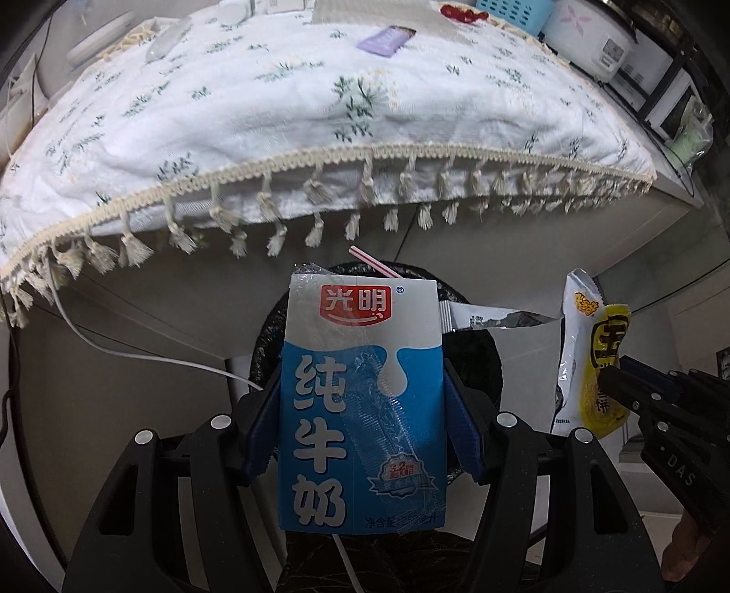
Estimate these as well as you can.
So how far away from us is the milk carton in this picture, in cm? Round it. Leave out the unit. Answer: 10
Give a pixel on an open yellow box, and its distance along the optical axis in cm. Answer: not in frame
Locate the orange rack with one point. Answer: no orange rack in view
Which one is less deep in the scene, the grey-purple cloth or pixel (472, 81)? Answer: no grey-purple cloth visible
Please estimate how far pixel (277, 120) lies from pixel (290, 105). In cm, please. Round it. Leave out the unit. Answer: 1
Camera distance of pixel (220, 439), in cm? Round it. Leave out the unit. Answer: 7
